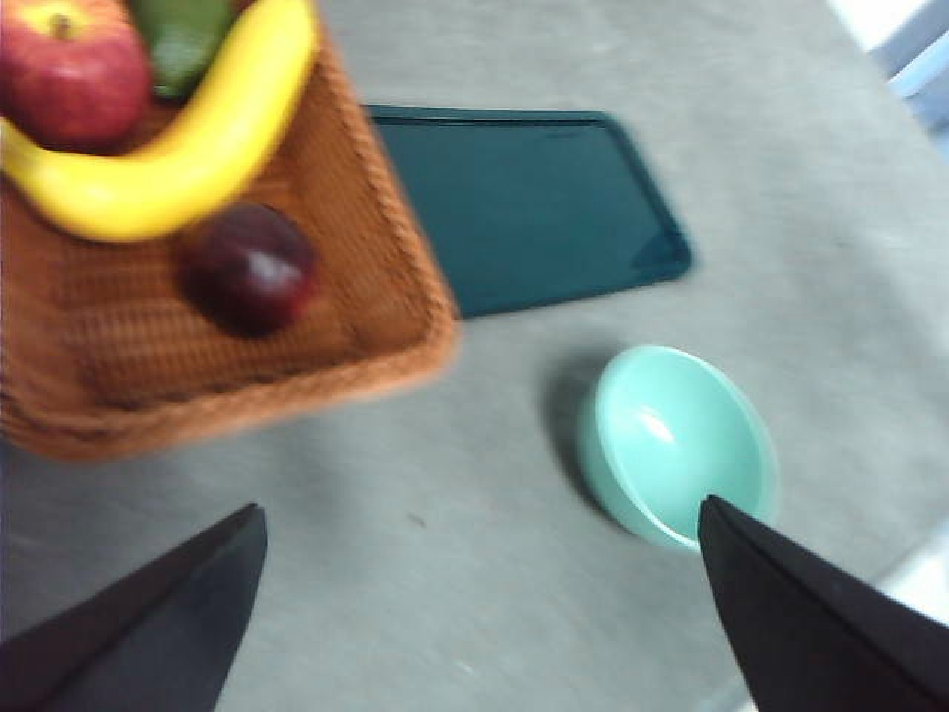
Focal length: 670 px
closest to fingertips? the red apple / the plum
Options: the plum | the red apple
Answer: the plum
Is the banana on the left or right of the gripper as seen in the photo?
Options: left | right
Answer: left
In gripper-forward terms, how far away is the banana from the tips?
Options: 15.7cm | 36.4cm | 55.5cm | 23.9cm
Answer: 23.9cm
